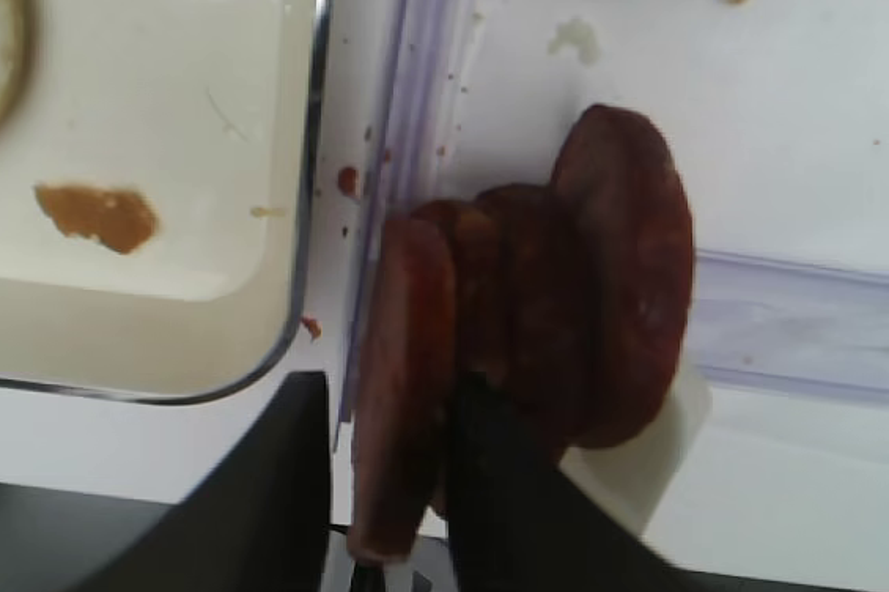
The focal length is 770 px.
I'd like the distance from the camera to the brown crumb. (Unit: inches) 6.7 in.
